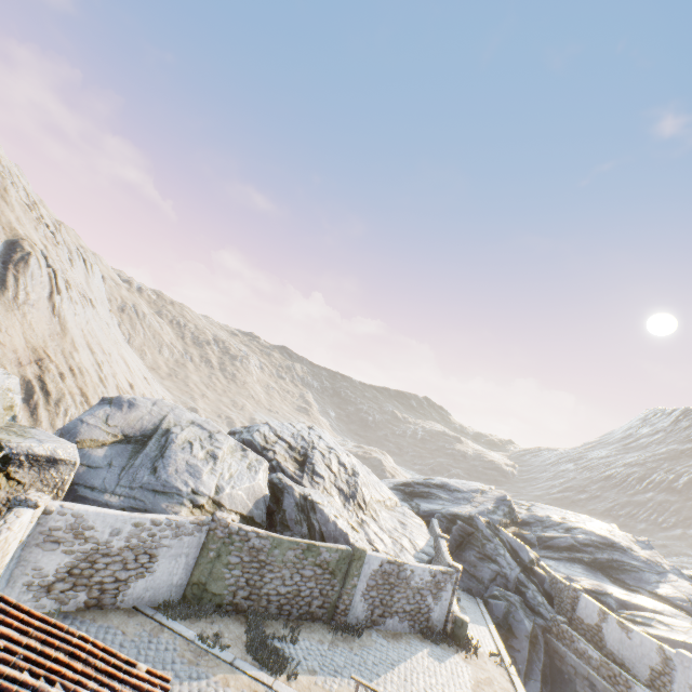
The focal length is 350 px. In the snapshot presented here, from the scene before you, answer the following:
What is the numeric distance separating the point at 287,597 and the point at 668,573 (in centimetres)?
3508

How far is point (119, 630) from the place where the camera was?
10.7 m

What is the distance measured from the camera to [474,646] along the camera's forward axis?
16.9 m

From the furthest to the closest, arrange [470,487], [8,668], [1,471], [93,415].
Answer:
[470,487]
[93,415]
[1,471]
[8,668]

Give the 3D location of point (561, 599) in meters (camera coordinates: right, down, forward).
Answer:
(14.48, 17.01, 23.22)

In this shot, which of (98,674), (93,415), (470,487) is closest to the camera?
(98,674)

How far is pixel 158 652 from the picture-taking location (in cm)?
1039

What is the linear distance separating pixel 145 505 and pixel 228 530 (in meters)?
3.24

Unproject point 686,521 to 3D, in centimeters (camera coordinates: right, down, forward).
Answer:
(7783, 4021, 7919)

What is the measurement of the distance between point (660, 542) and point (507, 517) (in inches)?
2750

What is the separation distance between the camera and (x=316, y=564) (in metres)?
14.7

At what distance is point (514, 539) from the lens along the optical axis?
26.8 metres

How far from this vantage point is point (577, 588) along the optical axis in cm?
2225

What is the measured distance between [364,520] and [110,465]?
15.2m

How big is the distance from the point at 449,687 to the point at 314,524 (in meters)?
8.07

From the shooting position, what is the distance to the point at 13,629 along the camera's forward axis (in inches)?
195

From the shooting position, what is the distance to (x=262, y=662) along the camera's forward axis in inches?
441

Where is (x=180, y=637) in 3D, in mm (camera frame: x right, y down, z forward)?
(-5396, 9475, 11250)

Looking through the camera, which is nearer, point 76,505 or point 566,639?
point 76,505

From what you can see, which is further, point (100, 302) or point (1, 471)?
point (100, 302)

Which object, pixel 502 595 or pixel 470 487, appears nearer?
pixel 502 595

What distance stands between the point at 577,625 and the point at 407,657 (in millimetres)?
14466

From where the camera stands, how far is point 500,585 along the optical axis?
2358cm
